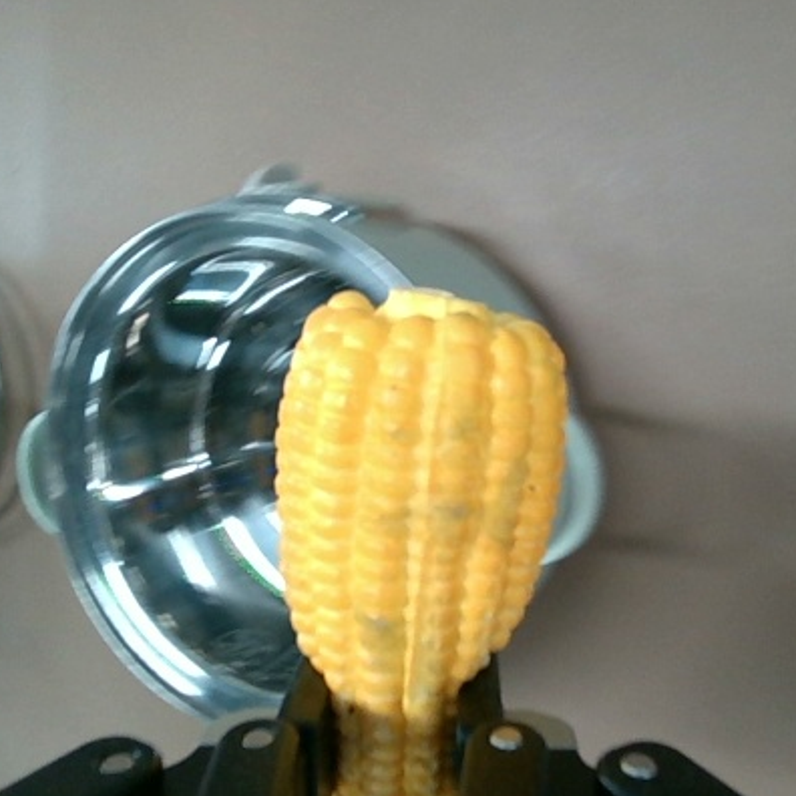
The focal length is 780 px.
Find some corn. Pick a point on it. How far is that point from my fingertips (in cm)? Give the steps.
Where the fingertips would meet: pixel (406, 682), depth: about 16.4 cm
Corn: pixel (423, 407), depth: about 12.3 cm
Ahead = object depth - fingertip depth = 12.3 - 16.4 = -4.1 cm
Right of the fingertips: about 0.5 cm
Down from the fingertips: about -5.8 cm
Straight-line distance = sqrt(ahead^2 + right^2 + down^2) = sqrt((-4.1)^2 + 0.5^2 + (-5.8)^2) = 7.1 cm
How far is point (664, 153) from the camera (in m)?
0.382
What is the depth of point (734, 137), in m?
0.368
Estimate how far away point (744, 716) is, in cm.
39.5
